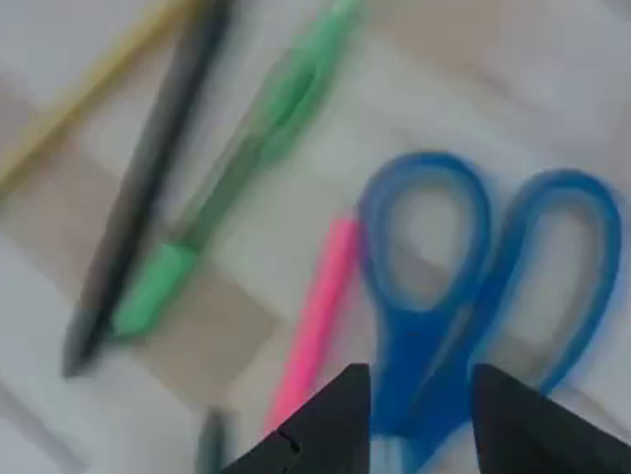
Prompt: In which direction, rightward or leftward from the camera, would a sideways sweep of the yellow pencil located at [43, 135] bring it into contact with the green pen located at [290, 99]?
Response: rightward

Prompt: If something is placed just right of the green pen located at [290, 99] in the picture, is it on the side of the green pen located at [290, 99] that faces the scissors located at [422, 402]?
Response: yes

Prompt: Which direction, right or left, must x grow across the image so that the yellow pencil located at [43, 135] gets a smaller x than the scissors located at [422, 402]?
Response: right

